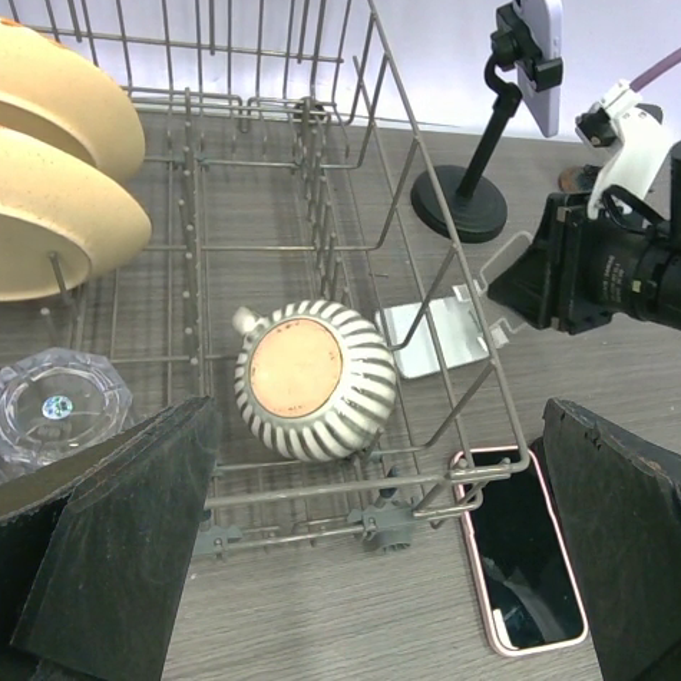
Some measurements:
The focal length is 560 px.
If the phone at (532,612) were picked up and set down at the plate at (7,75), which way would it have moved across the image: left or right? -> Left
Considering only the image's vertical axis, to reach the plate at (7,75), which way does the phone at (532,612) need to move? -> Up
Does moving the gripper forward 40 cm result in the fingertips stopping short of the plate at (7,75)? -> Nope
